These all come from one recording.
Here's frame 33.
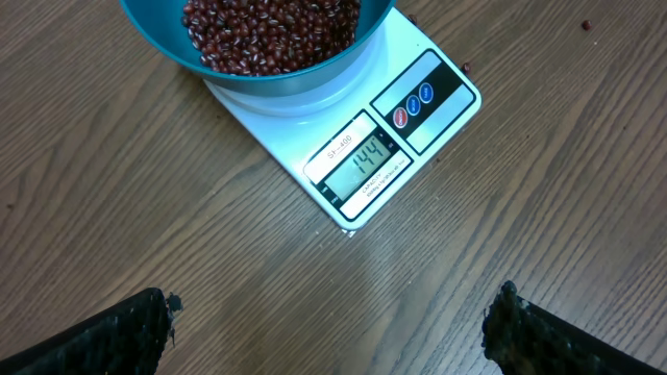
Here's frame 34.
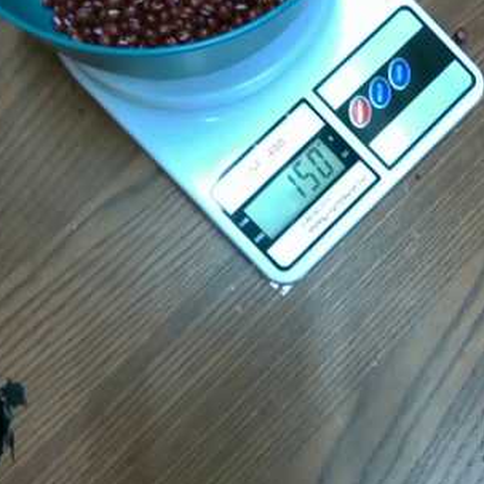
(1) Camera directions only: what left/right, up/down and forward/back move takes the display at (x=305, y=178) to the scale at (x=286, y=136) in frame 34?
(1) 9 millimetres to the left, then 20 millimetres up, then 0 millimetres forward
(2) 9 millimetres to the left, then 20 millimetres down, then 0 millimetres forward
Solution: 1
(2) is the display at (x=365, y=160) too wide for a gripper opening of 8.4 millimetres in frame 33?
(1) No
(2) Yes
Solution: 2
